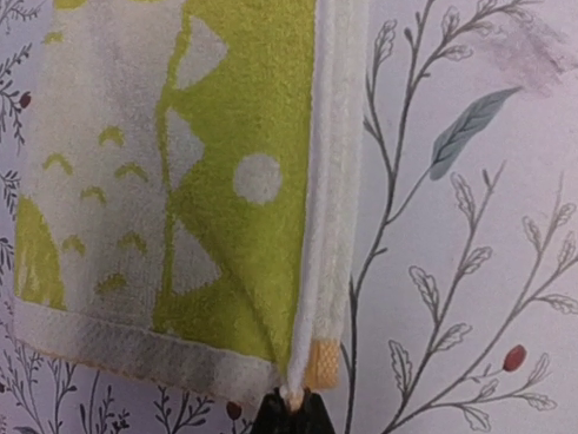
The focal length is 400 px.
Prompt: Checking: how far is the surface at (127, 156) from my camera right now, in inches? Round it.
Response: approx. 5 inches

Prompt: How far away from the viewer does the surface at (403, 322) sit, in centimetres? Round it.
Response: approx. 10 centimetres

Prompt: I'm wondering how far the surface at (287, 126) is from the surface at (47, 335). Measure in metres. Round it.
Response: approx. 0.13 metres

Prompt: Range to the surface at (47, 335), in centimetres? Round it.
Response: approx. 14 centimetres

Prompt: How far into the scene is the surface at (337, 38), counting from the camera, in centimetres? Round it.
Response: approx. 10 centimetres

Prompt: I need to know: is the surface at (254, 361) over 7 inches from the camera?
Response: nope

